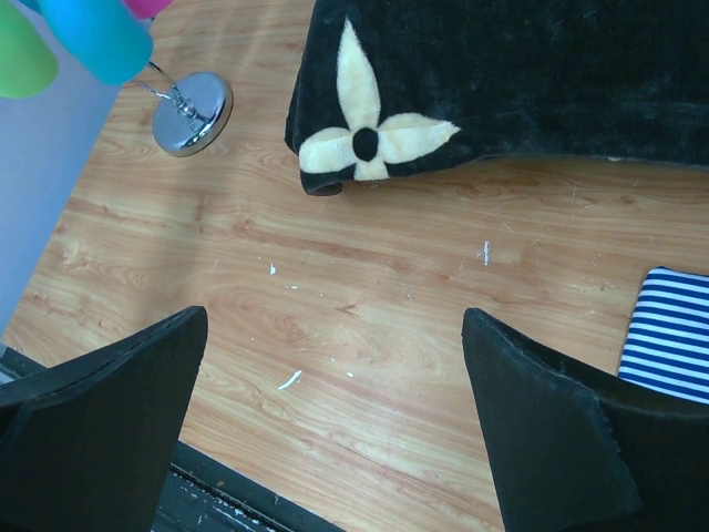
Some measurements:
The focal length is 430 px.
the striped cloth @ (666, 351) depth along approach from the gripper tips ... 3 in
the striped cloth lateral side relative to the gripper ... Right
